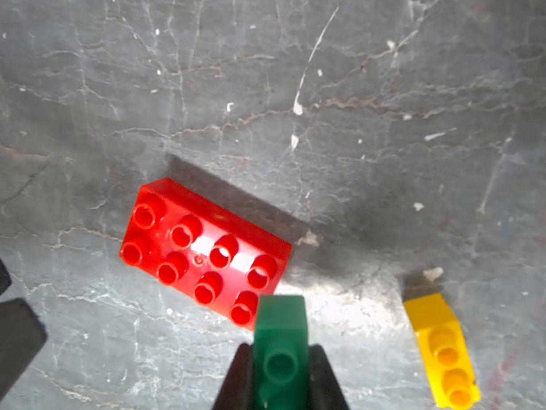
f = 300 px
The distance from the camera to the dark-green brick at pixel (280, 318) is 9 centimeters.
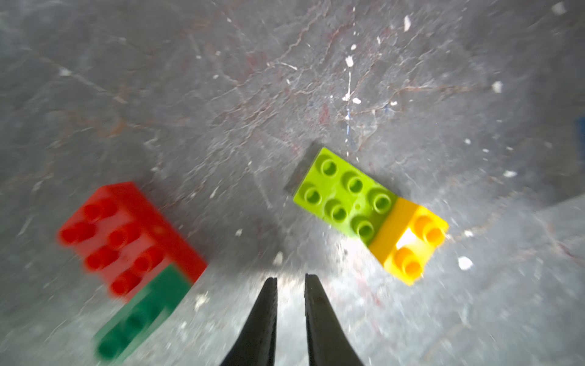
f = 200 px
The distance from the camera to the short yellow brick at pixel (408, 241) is 9 centimeters.
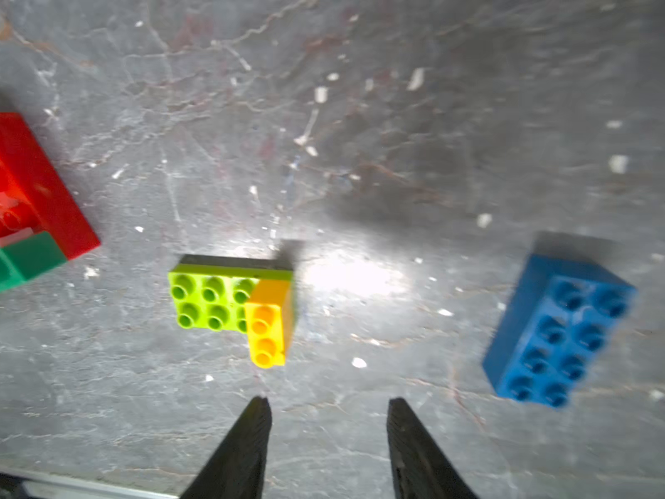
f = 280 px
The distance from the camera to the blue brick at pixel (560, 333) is 12 centimeters.
